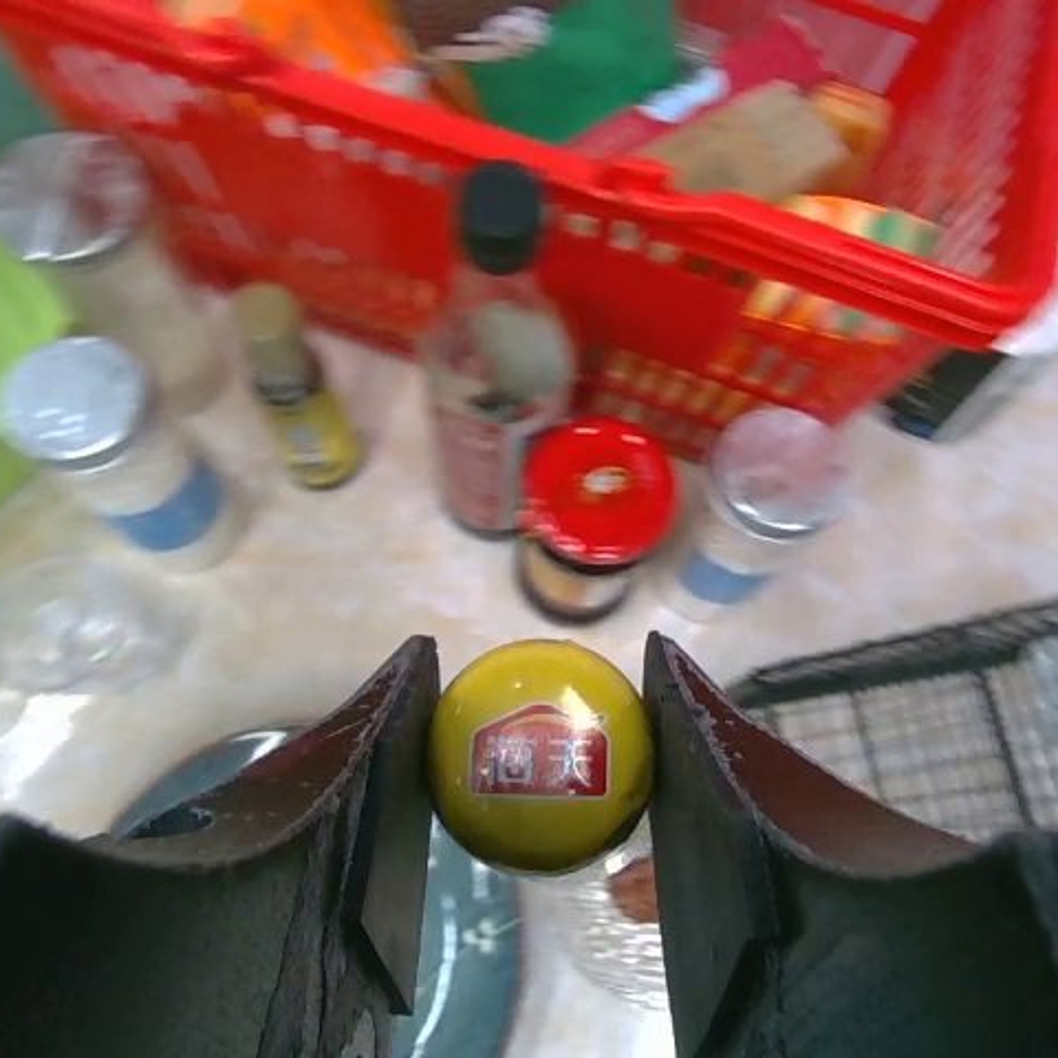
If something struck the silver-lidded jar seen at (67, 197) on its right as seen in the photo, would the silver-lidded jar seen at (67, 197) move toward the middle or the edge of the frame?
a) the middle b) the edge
b)

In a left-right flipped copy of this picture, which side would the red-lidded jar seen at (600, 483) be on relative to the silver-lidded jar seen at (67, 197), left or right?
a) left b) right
a)

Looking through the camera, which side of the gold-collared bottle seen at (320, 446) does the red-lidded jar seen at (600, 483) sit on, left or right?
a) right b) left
a)

